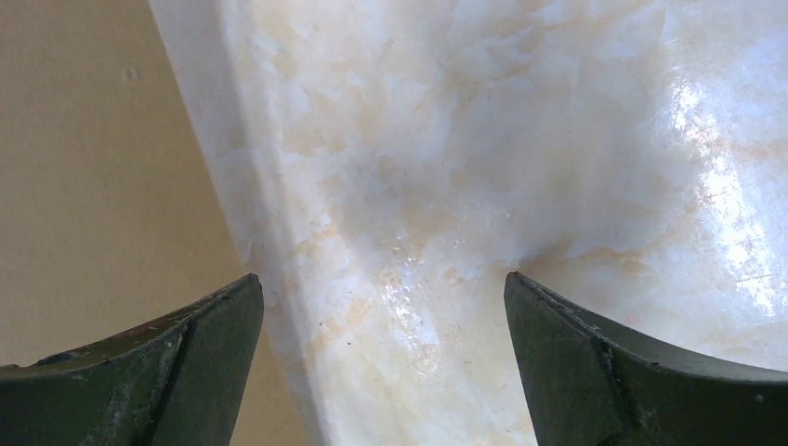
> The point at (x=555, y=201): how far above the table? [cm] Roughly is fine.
0cm.
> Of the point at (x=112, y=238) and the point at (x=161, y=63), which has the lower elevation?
The point at (x=161, y=63).
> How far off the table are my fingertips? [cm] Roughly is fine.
3cm.
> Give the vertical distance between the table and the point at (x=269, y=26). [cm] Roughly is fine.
0cm.
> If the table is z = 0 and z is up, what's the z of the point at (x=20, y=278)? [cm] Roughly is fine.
8cm.
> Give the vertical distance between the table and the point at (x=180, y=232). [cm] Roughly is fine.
3cm.
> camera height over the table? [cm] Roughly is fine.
15cm.
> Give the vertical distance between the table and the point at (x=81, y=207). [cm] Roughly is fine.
6cm.
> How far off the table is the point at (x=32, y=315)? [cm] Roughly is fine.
8cm.
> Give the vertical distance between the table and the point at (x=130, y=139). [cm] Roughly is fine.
4cm.
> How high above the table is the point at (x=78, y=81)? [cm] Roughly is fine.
4cm.
